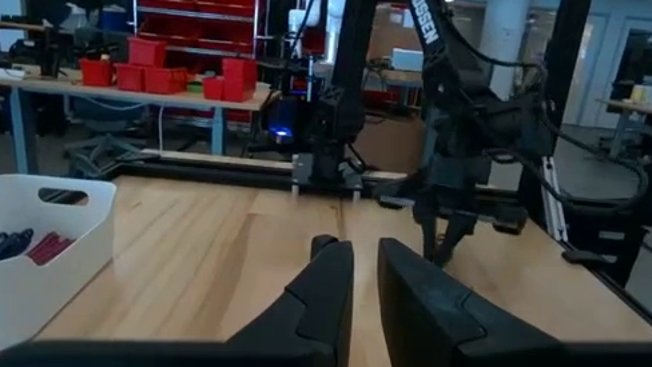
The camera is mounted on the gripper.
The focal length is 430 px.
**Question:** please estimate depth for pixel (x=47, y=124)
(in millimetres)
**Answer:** Roughly 3507mm

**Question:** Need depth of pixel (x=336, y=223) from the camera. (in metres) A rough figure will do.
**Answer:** Roughly 0.66m

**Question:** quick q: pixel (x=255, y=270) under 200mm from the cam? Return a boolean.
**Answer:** False

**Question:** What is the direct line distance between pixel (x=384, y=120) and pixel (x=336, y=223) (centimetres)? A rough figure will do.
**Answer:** Roughly 182cm

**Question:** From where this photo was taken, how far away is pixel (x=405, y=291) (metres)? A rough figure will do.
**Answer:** Roughly 0.08m

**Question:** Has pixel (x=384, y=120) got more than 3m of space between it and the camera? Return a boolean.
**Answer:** False

